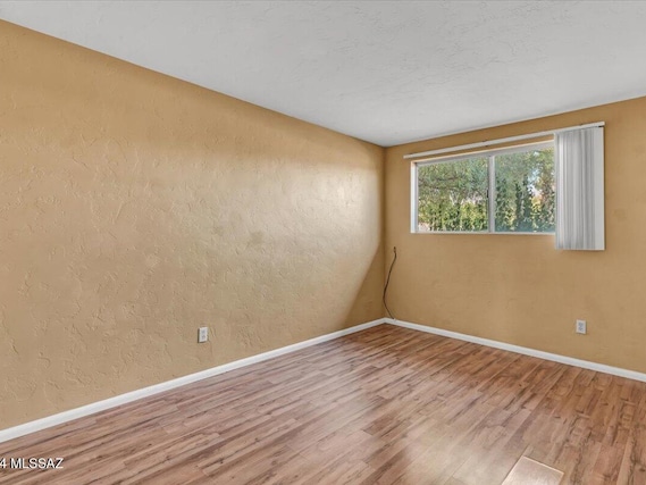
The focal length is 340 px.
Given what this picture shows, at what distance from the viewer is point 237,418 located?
228cm

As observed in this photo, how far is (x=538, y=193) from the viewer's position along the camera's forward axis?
11.4ft

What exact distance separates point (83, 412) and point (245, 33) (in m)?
2.63

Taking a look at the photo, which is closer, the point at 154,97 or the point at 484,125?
the point at 154,97

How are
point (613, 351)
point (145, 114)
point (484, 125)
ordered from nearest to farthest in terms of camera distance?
point (145, 114) < point (613, 351) < point (484, 125)

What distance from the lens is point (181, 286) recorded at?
2748 millimetres

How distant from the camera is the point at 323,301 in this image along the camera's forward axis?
389 centimetres

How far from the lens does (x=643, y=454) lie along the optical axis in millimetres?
1897

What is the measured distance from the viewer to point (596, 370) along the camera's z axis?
3.08 m

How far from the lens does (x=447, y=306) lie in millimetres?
4096

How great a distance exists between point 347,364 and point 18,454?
2.32 meters

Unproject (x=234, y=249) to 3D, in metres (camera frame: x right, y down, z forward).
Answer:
(-0.79, 0.06, 3.09)

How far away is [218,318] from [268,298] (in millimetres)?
533

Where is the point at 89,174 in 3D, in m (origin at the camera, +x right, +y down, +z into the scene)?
(-1.56, -0.45, 2.31)

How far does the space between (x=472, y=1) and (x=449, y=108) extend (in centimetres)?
151

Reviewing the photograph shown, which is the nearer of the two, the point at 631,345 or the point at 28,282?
the point at 28,282

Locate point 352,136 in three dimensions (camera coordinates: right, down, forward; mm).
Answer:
(363, -1296, 4231)

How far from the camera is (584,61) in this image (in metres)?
2.32

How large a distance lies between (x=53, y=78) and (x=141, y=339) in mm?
1805

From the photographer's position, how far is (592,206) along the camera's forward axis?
3064 mm

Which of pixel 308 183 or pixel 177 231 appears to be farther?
pixel 308 183

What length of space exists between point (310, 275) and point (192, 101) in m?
2.00

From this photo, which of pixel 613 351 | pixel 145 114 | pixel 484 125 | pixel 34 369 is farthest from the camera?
pixel 484 125
